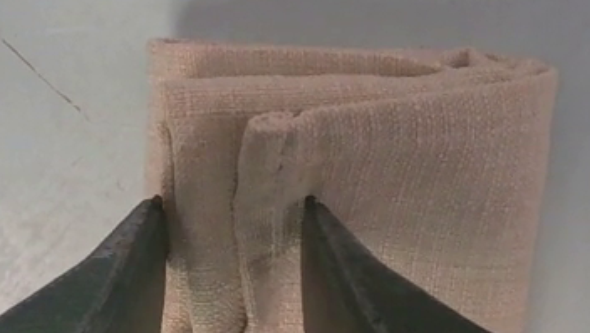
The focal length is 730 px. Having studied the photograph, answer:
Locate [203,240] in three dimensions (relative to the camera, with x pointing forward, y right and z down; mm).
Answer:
(147, -19, 15)

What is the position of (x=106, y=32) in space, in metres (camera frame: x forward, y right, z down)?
(0.162, -0.043, -0.031)

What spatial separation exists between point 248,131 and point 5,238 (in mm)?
77

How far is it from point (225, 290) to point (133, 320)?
6.6 cm

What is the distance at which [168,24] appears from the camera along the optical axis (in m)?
0.162

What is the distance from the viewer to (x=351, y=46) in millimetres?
165

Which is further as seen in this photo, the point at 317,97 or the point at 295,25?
the point at 295,25

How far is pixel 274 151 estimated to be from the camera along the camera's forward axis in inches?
5.45

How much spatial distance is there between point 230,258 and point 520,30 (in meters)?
0.083

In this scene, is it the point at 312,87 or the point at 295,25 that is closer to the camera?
the point at 312,87

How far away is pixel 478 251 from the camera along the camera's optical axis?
0.528ft

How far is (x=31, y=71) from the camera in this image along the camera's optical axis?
6.45 inches

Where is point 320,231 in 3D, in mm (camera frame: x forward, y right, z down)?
(124, 4, 11)

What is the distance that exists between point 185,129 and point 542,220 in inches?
3.61

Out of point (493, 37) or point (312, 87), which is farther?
point (493, 37)

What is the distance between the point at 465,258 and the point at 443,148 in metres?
0.028

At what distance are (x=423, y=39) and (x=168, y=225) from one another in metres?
0.071

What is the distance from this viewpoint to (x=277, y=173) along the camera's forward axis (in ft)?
0.462

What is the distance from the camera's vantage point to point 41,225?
0.572 ft

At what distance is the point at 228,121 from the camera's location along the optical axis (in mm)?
139

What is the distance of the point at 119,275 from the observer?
101 millimetres
